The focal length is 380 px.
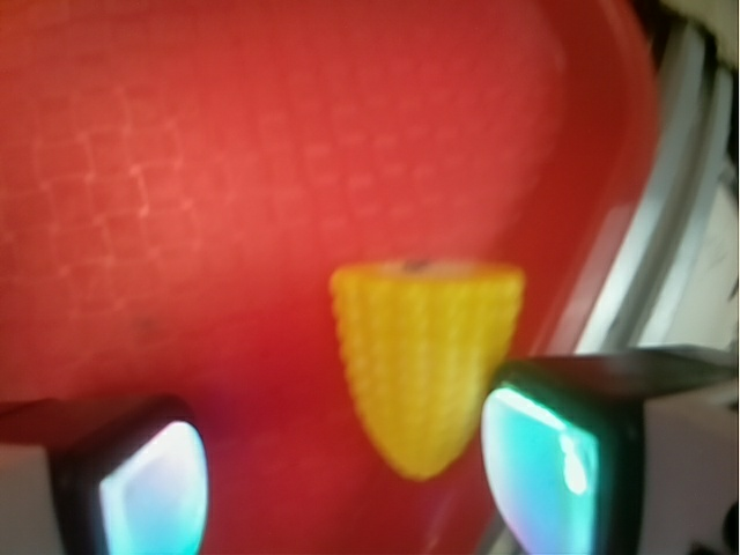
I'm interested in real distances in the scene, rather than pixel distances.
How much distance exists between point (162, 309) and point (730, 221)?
0.195m

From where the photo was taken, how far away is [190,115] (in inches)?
3.21

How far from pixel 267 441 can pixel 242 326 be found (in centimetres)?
2.6

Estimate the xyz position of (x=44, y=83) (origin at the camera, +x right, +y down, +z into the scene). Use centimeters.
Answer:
(-6.5, -4.2, 7.3)

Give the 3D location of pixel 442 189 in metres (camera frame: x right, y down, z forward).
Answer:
(0.023, -0.024, 0.097)

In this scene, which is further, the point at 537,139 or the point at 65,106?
the point at 537,139

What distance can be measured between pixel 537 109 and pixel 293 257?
0.080 metres

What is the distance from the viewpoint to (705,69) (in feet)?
0.383

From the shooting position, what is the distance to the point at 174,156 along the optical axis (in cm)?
8.0

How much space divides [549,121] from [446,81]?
32 millimetres

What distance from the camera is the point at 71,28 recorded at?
0.074 meters

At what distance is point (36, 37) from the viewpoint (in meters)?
0.072

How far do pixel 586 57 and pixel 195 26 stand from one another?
3.98 inches

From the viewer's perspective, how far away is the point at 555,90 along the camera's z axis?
104 millimetres

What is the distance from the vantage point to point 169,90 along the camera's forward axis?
80mm

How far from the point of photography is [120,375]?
77mm

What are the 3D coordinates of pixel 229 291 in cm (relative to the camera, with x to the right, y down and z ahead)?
(-2.7, 0.2, 8.3)

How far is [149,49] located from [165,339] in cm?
6.3

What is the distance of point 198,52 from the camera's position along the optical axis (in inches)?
3.23
